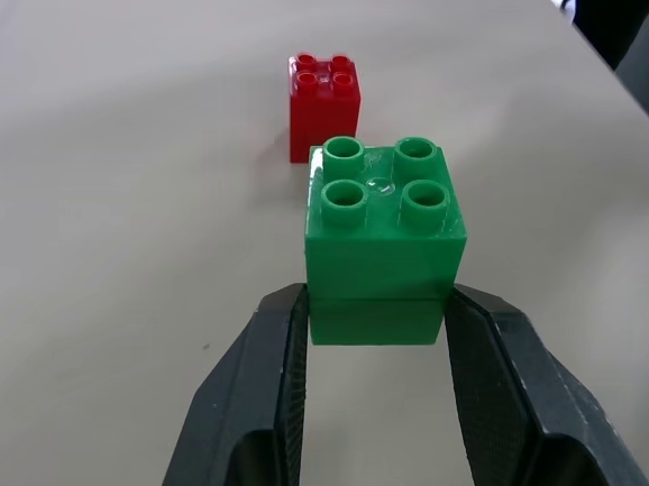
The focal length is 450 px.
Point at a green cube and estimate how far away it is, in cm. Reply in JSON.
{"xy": [382, 239], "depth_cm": 8.5}
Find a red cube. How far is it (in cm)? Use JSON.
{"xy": [323, 99], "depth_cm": 20.1}
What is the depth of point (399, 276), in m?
0.091
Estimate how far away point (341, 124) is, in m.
0.210
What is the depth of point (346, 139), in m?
0.100
